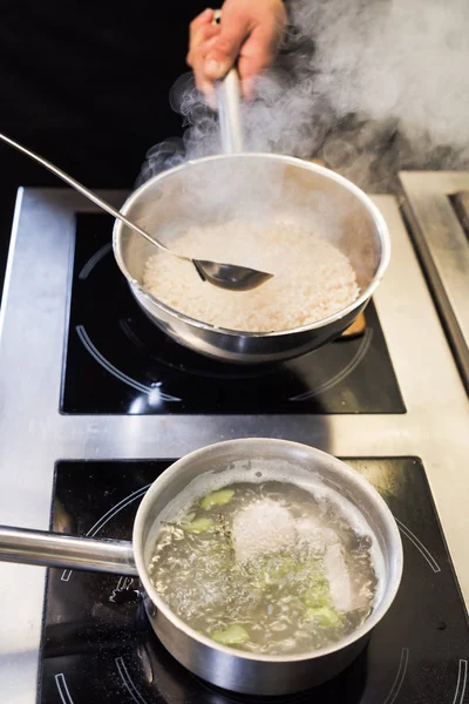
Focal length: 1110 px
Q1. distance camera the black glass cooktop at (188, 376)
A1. About 35.5 inches.

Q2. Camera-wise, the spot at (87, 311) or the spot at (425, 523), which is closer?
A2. The spot at (425, 523).

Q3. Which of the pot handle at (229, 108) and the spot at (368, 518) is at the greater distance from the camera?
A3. The pot handle at (229, 108).

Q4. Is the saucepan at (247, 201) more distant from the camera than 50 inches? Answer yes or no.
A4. No.

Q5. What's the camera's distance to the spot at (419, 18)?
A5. About 43.7 inches.

